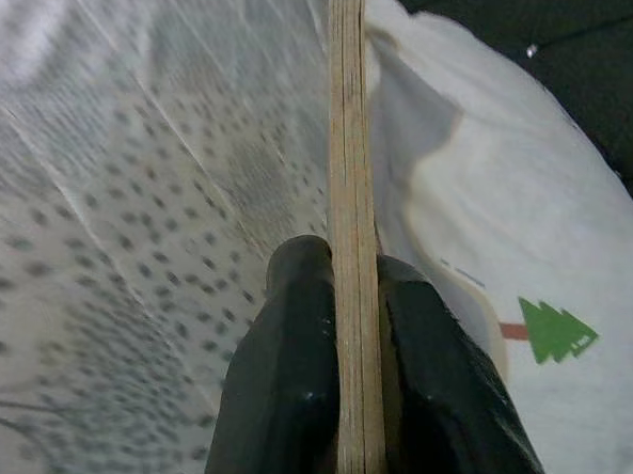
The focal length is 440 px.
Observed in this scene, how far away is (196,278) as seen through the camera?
21.9 centimetres

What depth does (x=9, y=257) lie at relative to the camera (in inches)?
6.56

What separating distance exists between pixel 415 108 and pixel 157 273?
0.949 ft

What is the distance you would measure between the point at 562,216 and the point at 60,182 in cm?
30.7

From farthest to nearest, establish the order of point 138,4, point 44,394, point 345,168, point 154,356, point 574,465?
1. point 138,4
2. point 574,465
3. point 154,356
4. point 44,394
5. point 345,168

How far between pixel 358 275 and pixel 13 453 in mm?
136

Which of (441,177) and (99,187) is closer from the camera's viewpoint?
(99,187)

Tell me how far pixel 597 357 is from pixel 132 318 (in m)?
0.249

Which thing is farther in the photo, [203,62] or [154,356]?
[203,62]

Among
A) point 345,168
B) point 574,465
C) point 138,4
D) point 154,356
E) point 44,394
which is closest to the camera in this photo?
point 345,168

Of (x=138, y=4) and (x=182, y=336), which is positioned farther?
(x=138, y=4)

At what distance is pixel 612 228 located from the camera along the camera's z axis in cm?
30.0

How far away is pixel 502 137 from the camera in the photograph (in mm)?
342

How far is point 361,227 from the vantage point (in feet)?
0.284

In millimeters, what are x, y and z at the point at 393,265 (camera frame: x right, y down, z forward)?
(15, 6, 87)

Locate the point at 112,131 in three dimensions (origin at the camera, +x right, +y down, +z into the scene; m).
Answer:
(-0.109, -0.056, 0.231)

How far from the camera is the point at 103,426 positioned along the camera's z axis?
15.9cm

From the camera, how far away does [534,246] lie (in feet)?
0.934

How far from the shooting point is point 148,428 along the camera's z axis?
17.0 cm

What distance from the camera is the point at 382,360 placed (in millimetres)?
71

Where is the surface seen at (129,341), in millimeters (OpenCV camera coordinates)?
(-78, 44, 181)

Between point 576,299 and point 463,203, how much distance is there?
97 mm

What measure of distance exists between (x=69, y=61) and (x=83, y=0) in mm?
62
